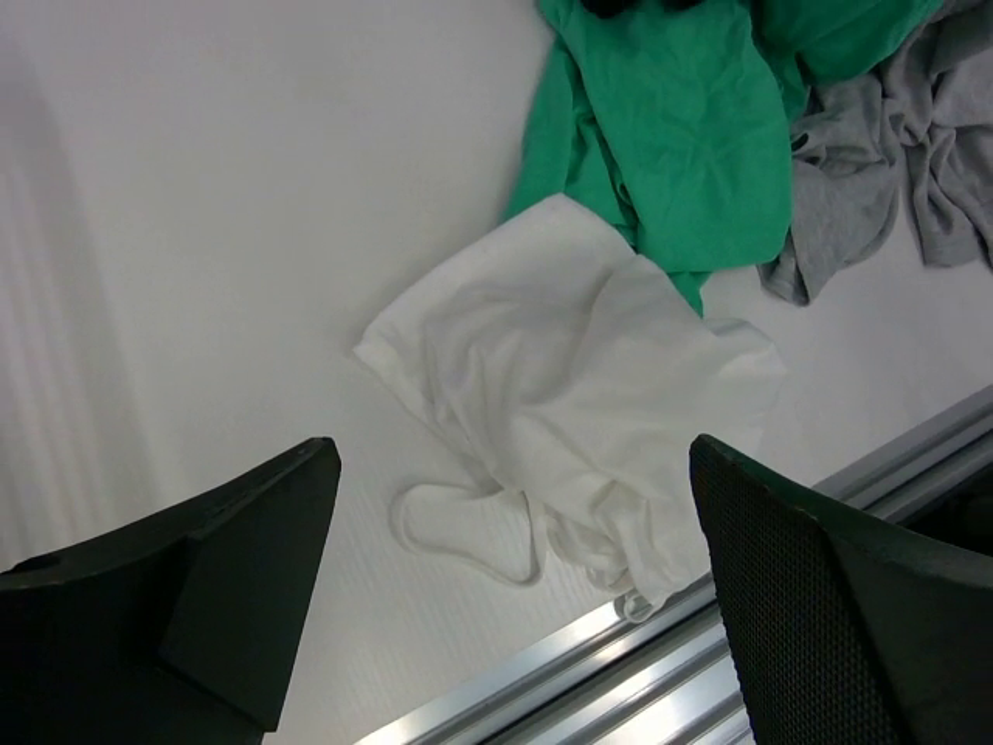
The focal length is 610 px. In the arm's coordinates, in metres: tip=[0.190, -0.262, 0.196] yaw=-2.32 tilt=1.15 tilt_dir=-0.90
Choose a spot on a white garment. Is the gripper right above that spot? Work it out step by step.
White garment: pixel (546, 349)
Where the gripper would land: (403, 495)
Gap right in the picture ≈ 0.059 m
Gap up in the picture ≈ 0.067 m
Picture right, in the arm's axes = (cos(yaw), sin(yaw)) = (cos(-2.32), sin(-2.32)) = (-0.681, -0.732)
Picture up, in the arm's axes = (-sin(yaw), cos(yaw)) = (0.732, -0.681)
Move = gap right · picture right + gap up · picture up = 0.059 · (-0.681, -0.732) + 0.067 · (0.732, -0.681) = (0.009, -0.089) m
Goal = tip + move = (0.190, -0.262) + (0.009, -0.089) = (0.199, -0.351) m
Distance to move = √(0.009² + (-0.089)²) = 0.089 m
Lined up (within 0.02 m)? 0.089 ≥ 0.02, so no
